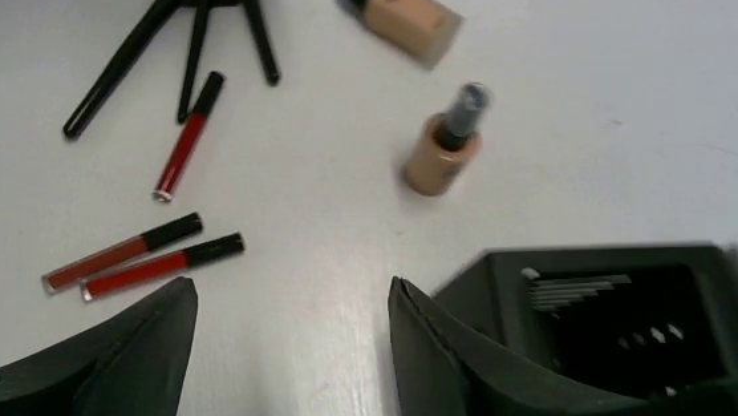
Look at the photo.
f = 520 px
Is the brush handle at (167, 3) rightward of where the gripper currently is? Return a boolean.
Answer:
False
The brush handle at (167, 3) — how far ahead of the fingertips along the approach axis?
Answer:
307mm.
